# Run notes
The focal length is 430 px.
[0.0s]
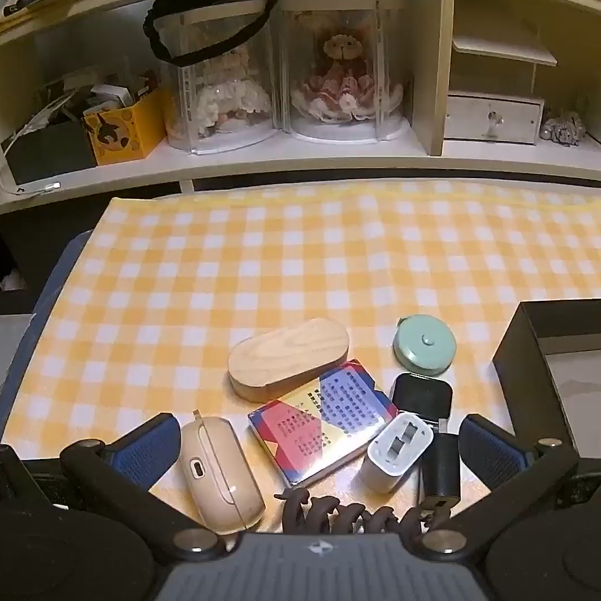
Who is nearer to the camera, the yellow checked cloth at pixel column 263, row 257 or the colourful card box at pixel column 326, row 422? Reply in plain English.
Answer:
The colourful card box, by the look of it.
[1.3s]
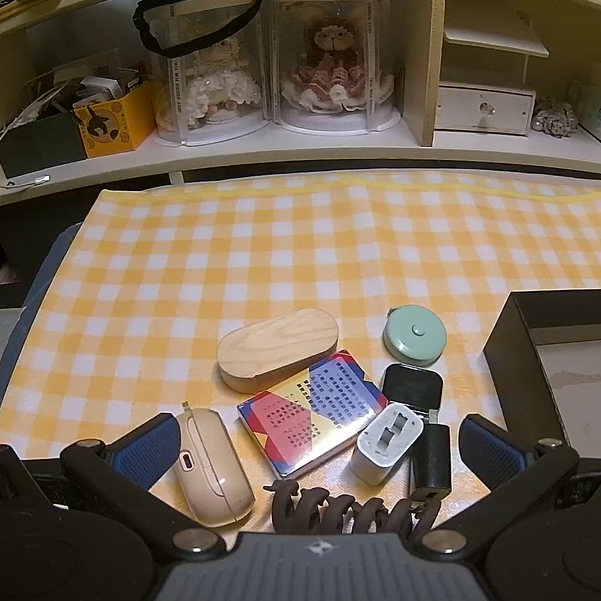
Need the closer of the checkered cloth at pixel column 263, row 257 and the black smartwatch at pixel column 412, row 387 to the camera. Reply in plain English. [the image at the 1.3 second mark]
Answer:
That would be the black smartwatch.
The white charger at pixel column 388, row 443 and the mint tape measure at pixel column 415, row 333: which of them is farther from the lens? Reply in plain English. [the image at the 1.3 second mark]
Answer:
It's the mint tape measure.
